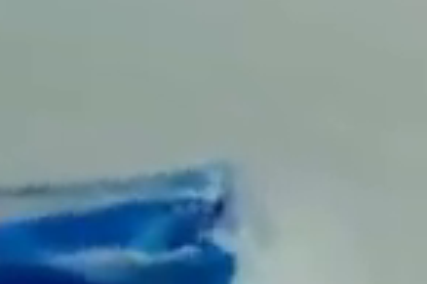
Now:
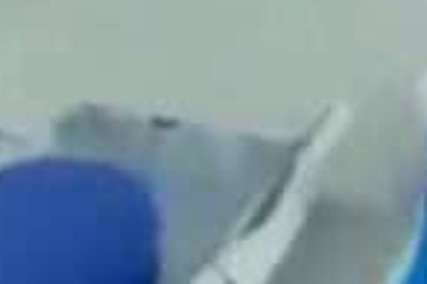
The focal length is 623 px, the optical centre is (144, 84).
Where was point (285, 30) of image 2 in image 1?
out of view
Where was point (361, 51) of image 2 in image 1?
out of view
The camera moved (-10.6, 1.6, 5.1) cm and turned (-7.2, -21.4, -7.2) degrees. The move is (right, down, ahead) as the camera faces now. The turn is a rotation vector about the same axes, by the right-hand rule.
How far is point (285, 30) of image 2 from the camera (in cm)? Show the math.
In image 1: out of view, so can't triangulate
Estimated depth ≈ 25.6 cm
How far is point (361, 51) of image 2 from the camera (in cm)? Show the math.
In image 1: out of view, so can't triangulate
Estimated depth ≈ 22.8 cm
